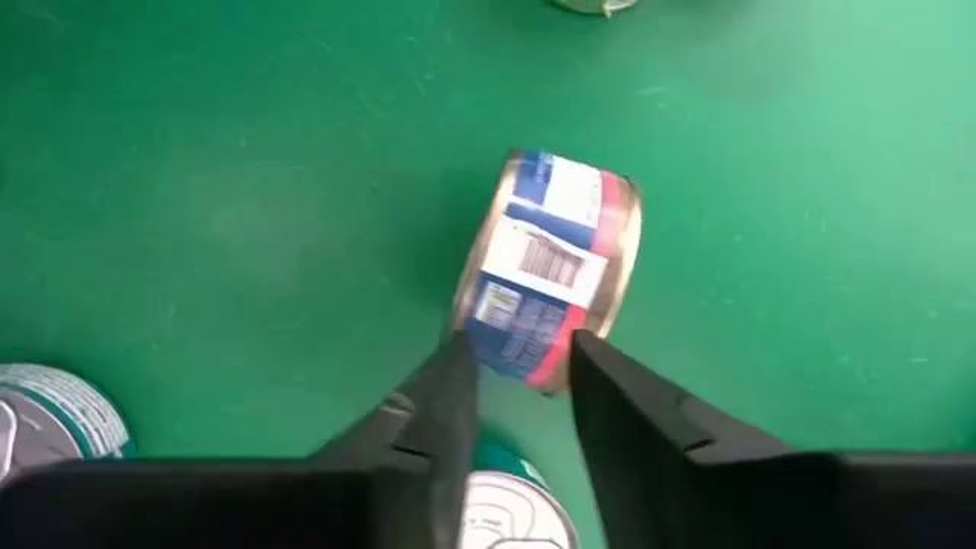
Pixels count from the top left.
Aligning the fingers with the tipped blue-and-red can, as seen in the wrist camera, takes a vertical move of 14 mm up.
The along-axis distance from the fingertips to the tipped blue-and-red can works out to 16 mm.
